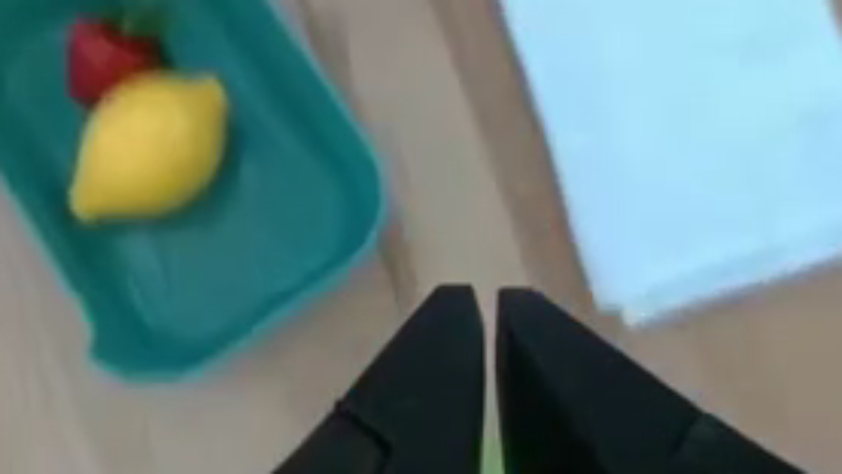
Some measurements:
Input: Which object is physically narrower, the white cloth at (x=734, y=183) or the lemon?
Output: lemon
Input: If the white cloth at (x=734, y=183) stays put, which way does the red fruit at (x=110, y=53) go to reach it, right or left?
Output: right
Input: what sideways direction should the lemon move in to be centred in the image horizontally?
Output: right
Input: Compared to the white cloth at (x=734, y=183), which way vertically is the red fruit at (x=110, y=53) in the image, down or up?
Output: up
